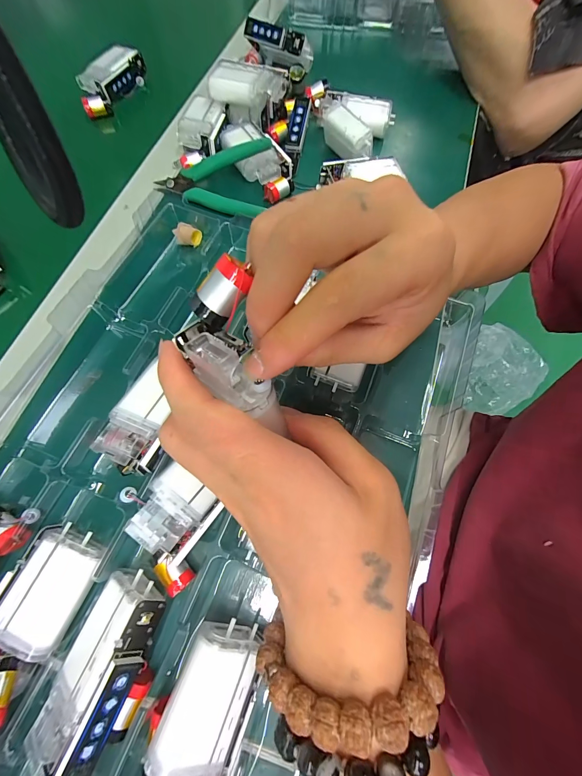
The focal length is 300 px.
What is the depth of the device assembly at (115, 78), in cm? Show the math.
Edges: (82, 106), (140, 53)
Real size ≈ 9.7 cm
Size in the image = √((140 − 82)² + (106 − 53)²) = 79 px
Depth = focal length × real size / size in the image = 300 × 9.7 / 79 = 36.8 cm
